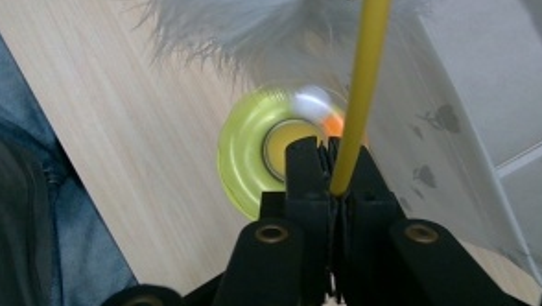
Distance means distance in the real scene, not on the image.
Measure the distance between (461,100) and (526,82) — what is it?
10.40 inches

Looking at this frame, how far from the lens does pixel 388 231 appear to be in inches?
2.91

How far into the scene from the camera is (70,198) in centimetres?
45.3

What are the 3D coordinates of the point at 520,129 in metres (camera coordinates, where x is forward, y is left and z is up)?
(0.414, -0.266, 0.025)

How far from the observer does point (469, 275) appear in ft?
0.198

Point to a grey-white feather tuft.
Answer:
(238, 2)

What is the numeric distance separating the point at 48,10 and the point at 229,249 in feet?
0.981

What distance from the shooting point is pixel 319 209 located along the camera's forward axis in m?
0.083

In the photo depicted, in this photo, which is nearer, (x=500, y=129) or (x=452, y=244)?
(x=452, y=244)

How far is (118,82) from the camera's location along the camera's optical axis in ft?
1.324

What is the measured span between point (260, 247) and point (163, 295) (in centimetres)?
1.8

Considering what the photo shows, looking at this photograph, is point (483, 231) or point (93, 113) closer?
point (483, 231)

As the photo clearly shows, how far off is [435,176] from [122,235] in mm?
302

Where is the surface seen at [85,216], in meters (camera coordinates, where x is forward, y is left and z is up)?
(0.435, 0.197, -0.068)

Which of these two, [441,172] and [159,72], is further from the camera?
[159,72]

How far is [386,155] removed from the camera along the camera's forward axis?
1.213 ft

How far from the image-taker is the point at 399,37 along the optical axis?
0.238m

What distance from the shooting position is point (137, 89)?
0.404 m
